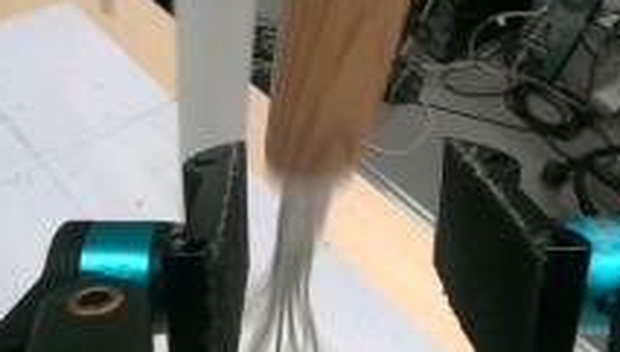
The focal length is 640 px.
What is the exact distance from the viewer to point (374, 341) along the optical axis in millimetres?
433

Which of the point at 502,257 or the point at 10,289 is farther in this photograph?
the point at 10,289

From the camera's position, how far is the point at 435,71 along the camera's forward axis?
1.74 meters

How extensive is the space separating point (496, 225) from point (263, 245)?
0.39 metres

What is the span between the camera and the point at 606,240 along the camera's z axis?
83mm

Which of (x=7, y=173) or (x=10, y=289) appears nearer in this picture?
(x=10, y=289)

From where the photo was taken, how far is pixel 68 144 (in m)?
0.51

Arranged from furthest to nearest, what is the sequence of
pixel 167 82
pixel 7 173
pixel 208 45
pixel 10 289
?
pixel 167 82, pixel 7 173, pixel 10 289, pixel 208 45

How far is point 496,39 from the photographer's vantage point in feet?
5.70

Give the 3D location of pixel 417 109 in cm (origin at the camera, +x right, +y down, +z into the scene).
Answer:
(27.2, -17.1, 162.3)

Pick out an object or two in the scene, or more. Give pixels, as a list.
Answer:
- whisk (347,13)

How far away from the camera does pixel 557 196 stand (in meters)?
1.47

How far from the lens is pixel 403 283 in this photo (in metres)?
0.47

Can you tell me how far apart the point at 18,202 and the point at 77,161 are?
2.25 inches

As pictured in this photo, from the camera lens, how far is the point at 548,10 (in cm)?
163.9

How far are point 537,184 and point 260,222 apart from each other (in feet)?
3.80

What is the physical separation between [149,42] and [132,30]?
2.6 centimetres

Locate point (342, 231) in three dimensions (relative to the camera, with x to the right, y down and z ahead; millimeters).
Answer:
(24, 43, 493)
